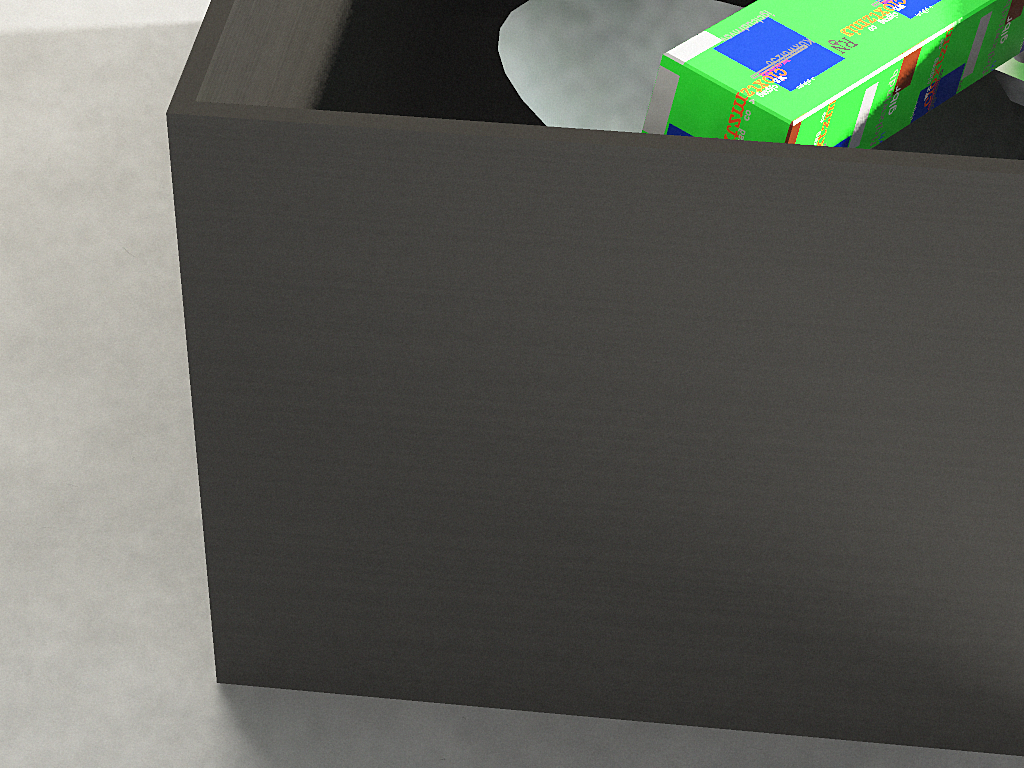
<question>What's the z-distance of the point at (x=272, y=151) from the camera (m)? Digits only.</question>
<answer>1.19</answer>
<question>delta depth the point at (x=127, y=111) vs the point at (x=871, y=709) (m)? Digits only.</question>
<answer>0.30</answer>
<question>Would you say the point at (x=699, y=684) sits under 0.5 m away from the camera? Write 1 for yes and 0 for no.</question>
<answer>0</answer>
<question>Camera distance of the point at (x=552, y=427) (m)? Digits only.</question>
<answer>1.24</answer>
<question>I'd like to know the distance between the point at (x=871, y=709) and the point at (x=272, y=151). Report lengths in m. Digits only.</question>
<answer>0.26</answer>
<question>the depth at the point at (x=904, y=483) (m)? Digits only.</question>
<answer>1.23</answer>
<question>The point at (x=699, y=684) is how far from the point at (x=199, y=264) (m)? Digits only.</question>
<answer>0.21</answer>
